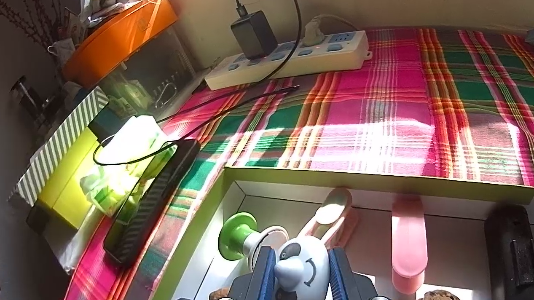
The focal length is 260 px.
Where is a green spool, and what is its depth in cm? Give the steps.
Location: (241, 225)
Opposite edges: (225, 259), (247, 213)
Size in the image = sqrt((247 - 225)^2 + (259 - 213)^2) = 51 px
Actual size: about 3.2 cm
Distance = focal length * actual size / size in the image = 260 * 3.2 / 51 = 16.3 cm
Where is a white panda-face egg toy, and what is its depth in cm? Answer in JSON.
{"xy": [301, 268], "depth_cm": 11.2}
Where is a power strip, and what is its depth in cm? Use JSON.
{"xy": [346, 49], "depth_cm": 26.8}
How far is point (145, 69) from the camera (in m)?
0.381
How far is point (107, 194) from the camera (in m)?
0.254
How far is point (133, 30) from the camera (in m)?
0.305
